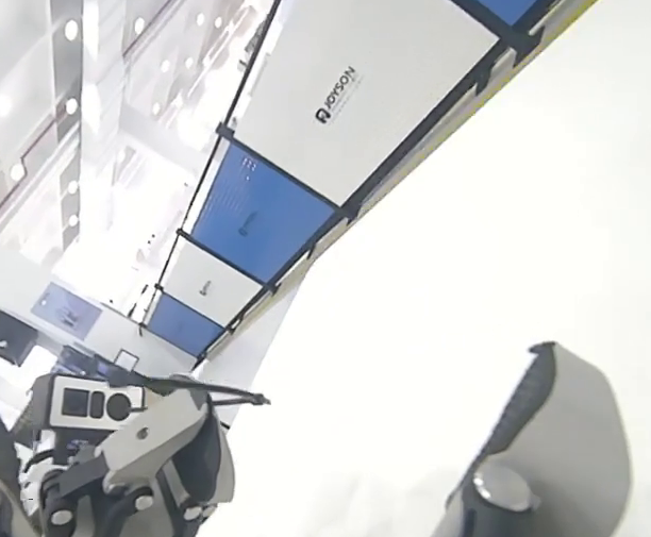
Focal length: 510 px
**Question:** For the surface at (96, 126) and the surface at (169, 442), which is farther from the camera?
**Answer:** surface at (96, 126)

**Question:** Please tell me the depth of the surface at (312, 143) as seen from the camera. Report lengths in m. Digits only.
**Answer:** 2.93

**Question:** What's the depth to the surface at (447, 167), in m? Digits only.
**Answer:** 0.52

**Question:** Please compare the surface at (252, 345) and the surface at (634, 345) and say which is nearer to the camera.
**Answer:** surface at (634, 345)

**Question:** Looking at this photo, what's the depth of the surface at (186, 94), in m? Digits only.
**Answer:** 6.87

